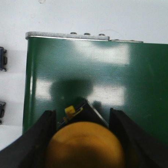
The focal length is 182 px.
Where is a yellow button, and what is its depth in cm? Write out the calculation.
Pixel: (85, 148)
Opposite edges: (47, 149), (122, 149)
Apparent size = 122 − 47 = 75 px
Actual size ≈ 4.0 cm
Distance = focal length × actual size ÷ apparent size = 182 × 4.0 ÷ 75 = 9.7 cm
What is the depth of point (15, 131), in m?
0.235
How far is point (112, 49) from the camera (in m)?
0.173
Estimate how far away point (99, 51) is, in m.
0.173
